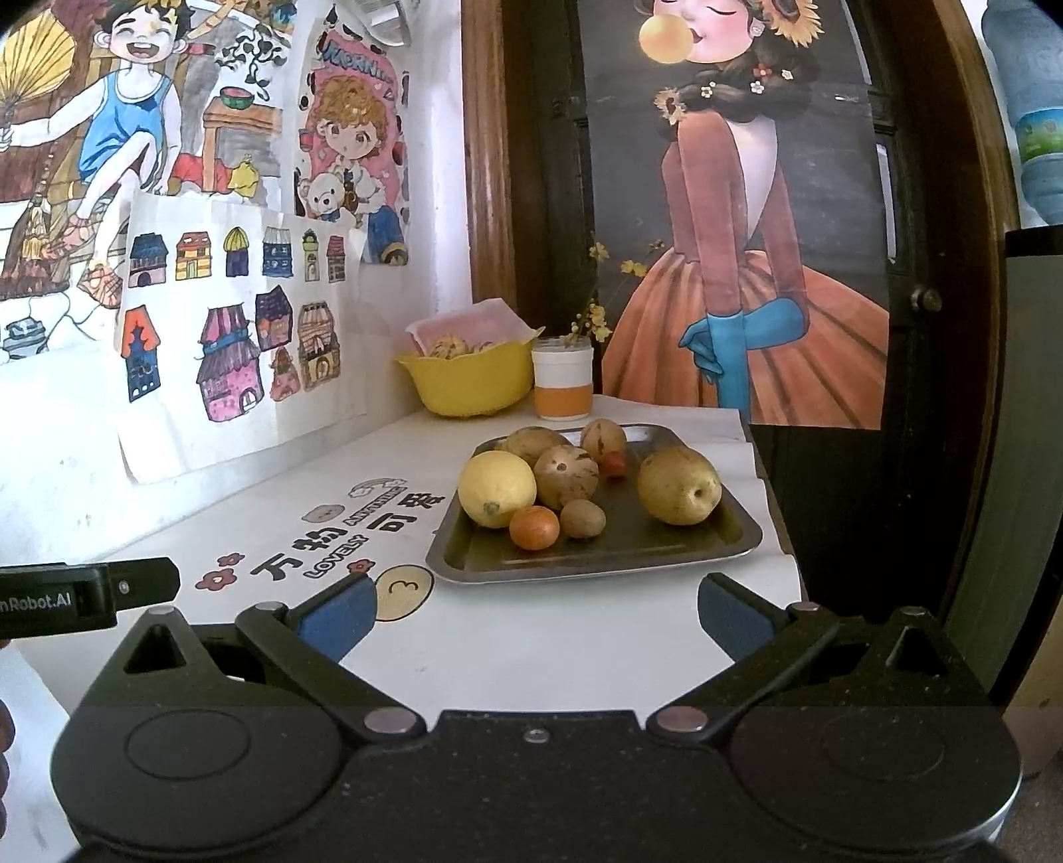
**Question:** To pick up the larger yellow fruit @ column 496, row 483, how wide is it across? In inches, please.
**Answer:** about 2.1 inches

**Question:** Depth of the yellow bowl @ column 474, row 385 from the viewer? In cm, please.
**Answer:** about 64.8 centimetres

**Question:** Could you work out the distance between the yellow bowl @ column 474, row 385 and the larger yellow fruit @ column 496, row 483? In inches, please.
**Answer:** about 13.1 inches

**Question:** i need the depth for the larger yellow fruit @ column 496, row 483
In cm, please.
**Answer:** about 33.9 centimetres

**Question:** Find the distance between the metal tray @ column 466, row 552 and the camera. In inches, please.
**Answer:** about 12.6 inches

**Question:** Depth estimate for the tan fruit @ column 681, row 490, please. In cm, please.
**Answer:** about 30.7 centimetres

